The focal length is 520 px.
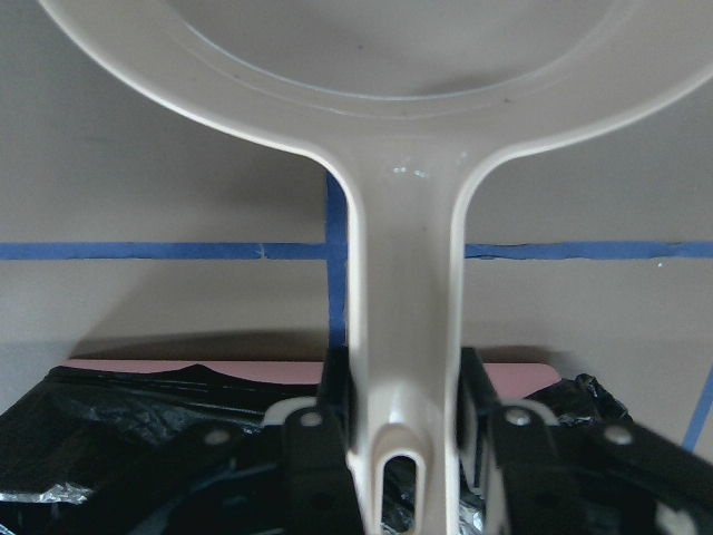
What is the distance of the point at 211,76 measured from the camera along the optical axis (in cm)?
15.7

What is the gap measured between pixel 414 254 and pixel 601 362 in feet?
0.70

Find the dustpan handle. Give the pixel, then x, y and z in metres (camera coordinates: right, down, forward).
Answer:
(401,280), at (0.011, 0.004, 0.141)

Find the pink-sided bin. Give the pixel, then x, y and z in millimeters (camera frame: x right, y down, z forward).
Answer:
(168,371), at (-101, 55, 270)

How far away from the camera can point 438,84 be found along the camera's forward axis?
19.2 centimetres

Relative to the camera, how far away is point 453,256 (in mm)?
139

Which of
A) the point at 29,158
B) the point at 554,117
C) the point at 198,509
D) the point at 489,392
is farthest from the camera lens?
the point at 29,158

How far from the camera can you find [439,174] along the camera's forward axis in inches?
5.52

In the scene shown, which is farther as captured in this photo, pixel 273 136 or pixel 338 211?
pixel 338 211

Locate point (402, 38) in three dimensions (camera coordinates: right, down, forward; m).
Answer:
(0.015, -0.083, 0.188)

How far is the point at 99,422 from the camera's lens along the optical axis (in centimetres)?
24.6

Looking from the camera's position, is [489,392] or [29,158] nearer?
[489,392]

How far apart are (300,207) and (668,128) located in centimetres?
18.7

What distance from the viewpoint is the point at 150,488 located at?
0.09m

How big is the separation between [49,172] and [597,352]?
30.4 centimetres

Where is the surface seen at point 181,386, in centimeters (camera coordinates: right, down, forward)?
(-9.1, 6.0, 25.9)

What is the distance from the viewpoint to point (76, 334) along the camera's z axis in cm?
27.5

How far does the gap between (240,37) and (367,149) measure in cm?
7.9

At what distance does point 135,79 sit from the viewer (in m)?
0.13
